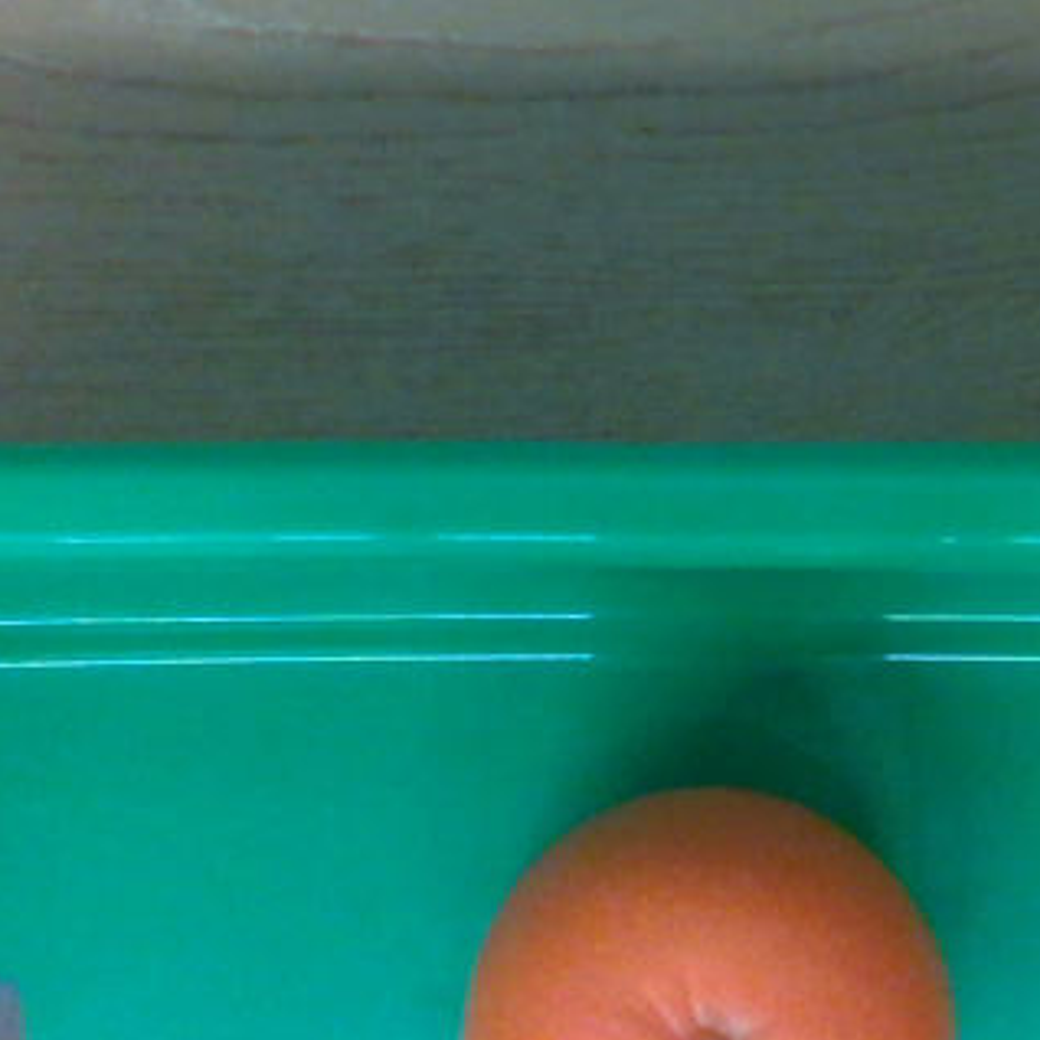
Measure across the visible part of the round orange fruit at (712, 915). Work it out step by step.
Real span ~ 6.1 cm
Edge pixels: (498, 915), (920, 915)
Apparent span = 920 - 498 = 422 px
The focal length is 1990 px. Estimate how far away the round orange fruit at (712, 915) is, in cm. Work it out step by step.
Depth = focal length * real span / apparent span = 1990 * 6.1 / 422 = 28.8 cm
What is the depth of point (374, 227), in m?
0.35
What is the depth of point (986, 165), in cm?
35.0
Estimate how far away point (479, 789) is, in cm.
33.8
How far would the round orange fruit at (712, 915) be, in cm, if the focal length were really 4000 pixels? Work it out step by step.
Depth = focal length * real span / apparent span = 4000 * 6.1 / 422 = 57.8 cm
